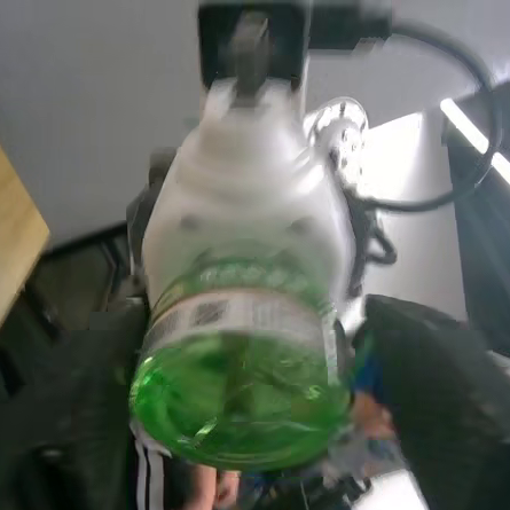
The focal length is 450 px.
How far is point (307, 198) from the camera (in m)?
0.099
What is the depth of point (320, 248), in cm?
10.2
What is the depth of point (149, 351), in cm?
8.0
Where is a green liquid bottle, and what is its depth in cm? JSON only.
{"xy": [238, 389], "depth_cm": 8.2}
